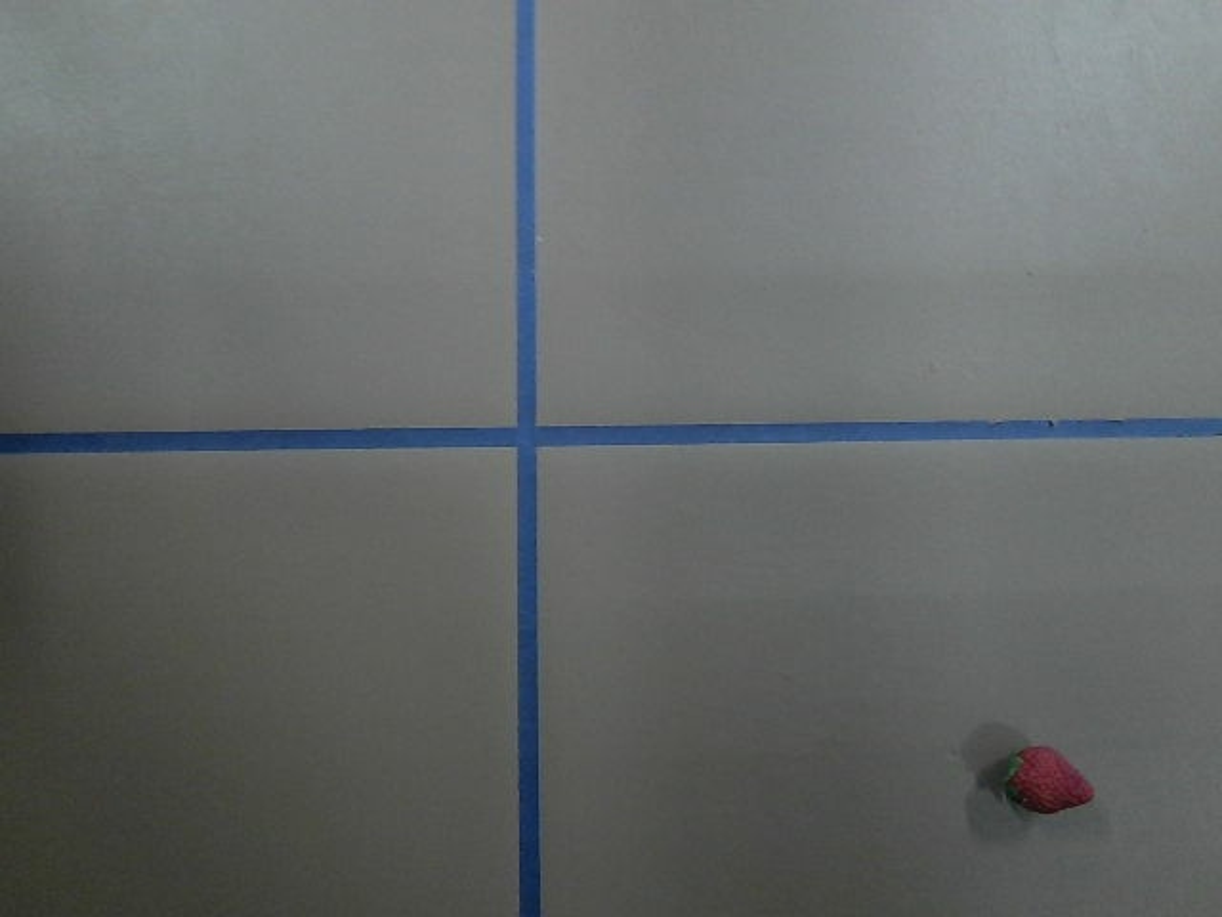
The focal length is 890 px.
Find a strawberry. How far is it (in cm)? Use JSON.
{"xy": [1045, 784], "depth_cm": 40.4}
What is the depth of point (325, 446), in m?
0.438
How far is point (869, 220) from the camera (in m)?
0.457
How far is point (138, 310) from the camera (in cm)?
44.1
